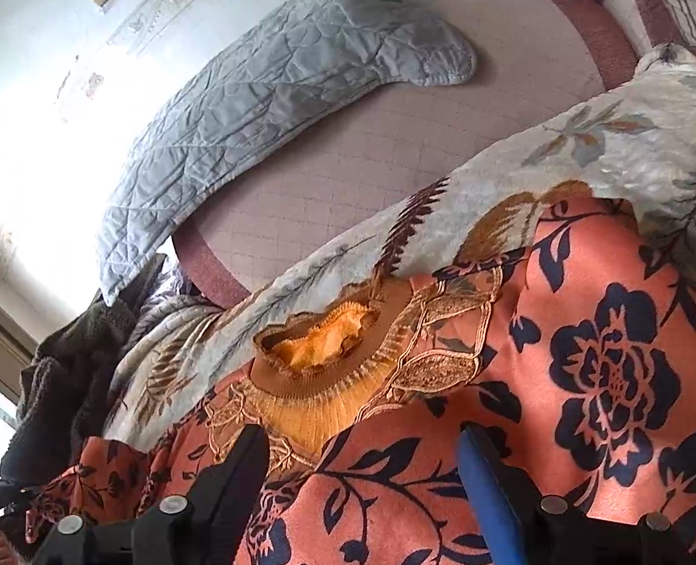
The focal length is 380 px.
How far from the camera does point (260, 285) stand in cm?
57.2

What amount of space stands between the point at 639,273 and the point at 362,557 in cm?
16.7

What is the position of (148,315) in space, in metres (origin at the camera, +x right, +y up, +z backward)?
(-0.363, -0.051, -0.614)

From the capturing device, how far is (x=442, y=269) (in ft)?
0.905

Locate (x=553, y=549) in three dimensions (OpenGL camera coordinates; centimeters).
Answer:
(4.2, -5.3, -5.4)

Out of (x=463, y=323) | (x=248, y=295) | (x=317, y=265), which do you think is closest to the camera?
(x=463, y=323)

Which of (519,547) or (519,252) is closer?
(519,547)

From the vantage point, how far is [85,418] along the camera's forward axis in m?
0.497

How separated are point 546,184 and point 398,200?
0.225 meters

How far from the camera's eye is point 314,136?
1.512ft

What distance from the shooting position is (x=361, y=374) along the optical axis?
252 millimetres

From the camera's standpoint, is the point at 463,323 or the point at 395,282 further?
the point at 395,282

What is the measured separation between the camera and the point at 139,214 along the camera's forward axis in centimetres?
47.1

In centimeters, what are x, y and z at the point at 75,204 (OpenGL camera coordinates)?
(-72.6, 23.3, -80.6)

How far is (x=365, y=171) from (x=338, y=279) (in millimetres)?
170

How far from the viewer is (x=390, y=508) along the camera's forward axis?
0.139 metres

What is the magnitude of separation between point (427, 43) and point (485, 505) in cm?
45.3

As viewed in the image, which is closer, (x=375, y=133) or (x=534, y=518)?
(x=534, y=518)

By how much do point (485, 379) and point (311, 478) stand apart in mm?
106

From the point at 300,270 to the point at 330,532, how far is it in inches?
14.26

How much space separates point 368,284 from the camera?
1.046 ft

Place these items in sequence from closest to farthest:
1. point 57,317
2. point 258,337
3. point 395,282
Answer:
1. point 395,282
2. point 258,337
3. point 57,317

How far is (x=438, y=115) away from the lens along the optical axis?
0.433m
